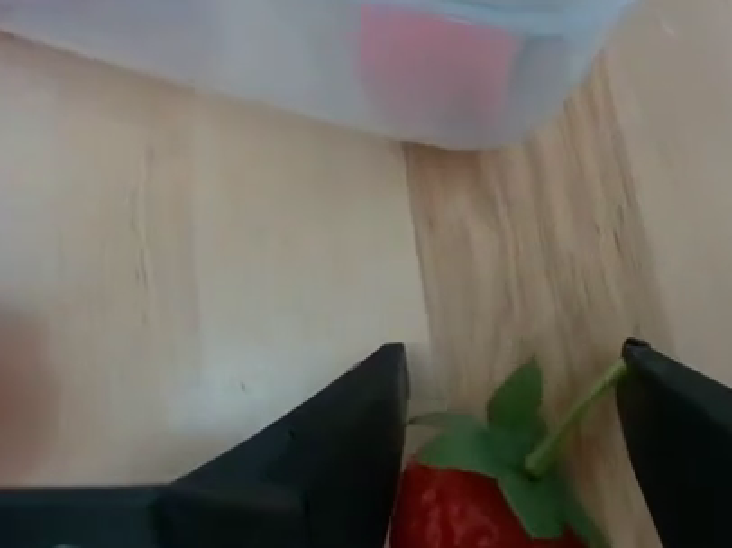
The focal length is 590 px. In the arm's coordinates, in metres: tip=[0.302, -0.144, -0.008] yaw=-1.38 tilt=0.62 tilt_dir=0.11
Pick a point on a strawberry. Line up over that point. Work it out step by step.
Strawberry: at (493, 527)
Where the gripper would land: (506, 372)
Error right in the picture: about -0.004 m
Error up in the picture: about -0.026 m
Picture right, in the arm's axes = (cos(yaw), sin(yaw)) = (cos(-1.38), sin(-1.38)) = (0.190, -0.982)
Picture up, in the arm's axes = (-sin(yaw), cos(yaw)) = (0.982, 0.190)
Move = error right * picture right + error up * picture up = -0.004 * (0.190, -0.982) + (-0.026) * (0.982, 0.190) = (-0.026, -0.001) m
Goal = tip + move = (0.302, -0.144) + (-0.026, -0.001) = (0.276, -0.145) m
Length of the move = sqrt((-0.026)^2 + (-0.001)^2) = 0.026 m
Lined up already (within 0.02 m)? 0.026 >= 0.02, so no
